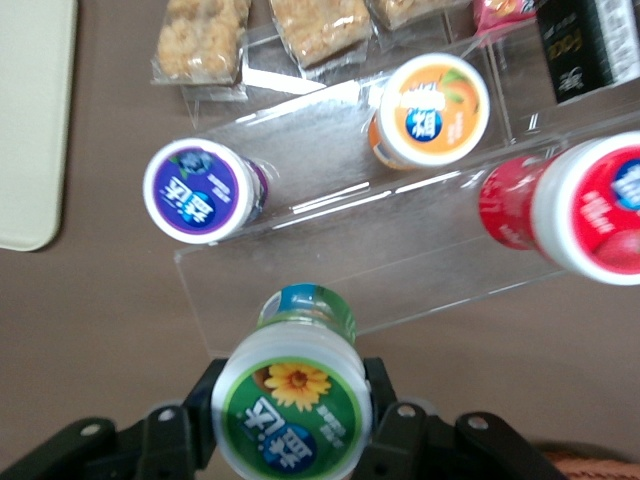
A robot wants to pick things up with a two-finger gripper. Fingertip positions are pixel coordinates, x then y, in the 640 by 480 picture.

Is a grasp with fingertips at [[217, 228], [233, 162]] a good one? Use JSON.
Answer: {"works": false, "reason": "too_narrow"}

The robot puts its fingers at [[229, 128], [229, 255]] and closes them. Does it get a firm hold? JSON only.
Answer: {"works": true}

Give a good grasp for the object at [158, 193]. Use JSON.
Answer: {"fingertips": [[213, 126], [214, 255]]}

